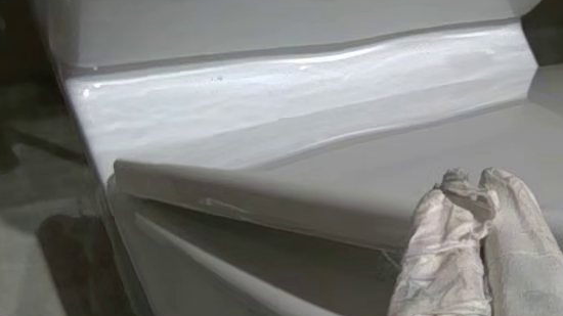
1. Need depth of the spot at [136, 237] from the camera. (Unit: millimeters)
434mm or so.
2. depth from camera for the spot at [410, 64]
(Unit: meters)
Maybe 0.545m.
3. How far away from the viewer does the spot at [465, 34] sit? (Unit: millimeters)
Close to 574mm.
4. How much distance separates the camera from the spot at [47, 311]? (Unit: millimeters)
That's 795mm.
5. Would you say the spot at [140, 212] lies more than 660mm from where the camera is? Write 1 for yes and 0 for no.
0
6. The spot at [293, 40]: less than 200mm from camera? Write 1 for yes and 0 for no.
0
